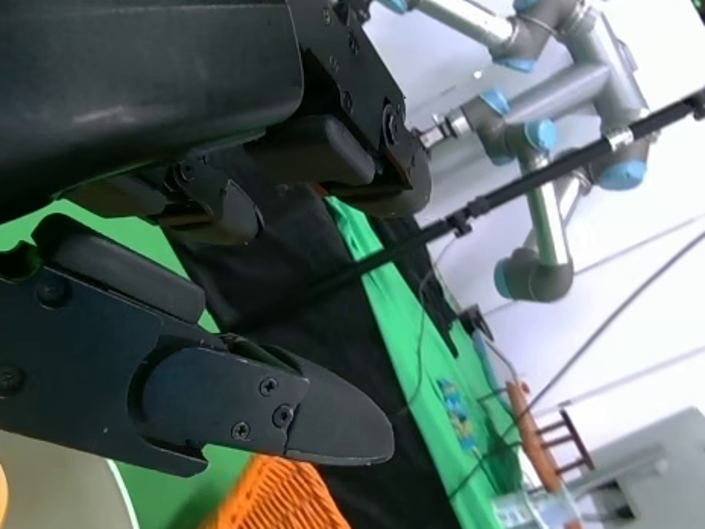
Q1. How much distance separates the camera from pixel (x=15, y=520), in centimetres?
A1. 26.4 centimetres

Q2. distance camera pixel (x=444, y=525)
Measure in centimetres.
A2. 94.3 centimetres

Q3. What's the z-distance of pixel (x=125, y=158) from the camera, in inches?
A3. 2.3 inches

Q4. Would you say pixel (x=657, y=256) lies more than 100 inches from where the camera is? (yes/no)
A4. no

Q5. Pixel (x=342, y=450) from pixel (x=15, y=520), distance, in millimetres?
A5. 240 millimetres

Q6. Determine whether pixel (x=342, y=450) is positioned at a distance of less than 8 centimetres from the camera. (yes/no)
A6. no

